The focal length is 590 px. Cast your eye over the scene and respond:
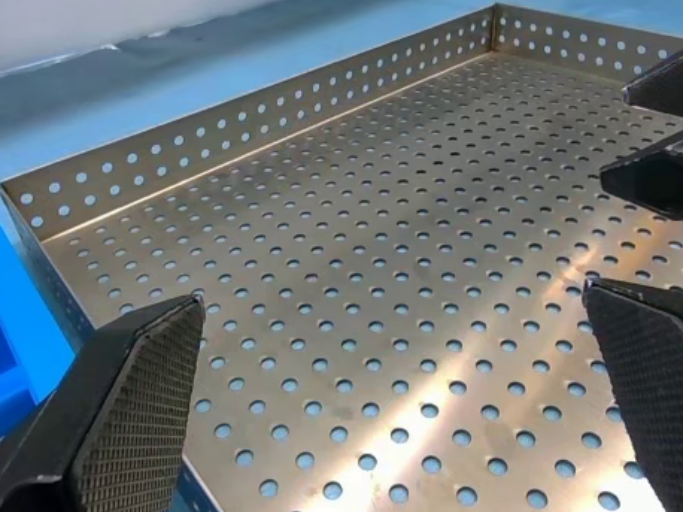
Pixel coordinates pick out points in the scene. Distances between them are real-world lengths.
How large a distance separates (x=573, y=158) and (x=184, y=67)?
34.4cm

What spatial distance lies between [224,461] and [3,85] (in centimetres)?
44.1

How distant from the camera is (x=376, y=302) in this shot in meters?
0.267

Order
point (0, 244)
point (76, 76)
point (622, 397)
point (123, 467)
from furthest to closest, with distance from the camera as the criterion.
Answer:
point (76, 76)
point (0, 244)
point (622, 397)
point (123, 467)

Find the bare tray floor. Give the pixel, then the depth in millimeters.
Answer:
(427, 250), 293 millimeters

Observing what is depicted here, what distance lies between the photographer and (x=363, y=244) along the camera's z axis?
29.9 centimetres

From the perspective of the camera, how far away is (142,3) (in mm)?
590

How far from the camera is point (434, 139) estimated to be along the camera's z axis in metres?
0.376

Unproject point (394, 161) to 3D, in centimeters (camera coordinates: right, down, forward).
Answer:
(3.2, -5.7, 35.6)

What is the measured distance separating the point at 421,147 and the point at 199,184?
0.139 m

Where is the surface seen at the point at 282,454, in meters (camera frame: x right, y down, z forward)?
(-0.021, 0.069, 0.209)

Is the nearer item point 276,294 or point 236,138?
point 276,294

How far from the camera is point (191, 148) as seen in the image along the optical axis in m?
0.356

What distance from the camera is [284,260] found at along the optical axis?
0.292 meters

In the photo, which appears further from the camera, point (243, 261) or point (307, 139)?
point (307, 139)

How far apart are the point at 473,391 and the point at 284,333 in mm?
82

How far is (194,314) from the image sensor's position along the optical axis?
0.100 metres

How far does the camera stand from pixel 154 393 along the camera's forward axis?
0.273 feet
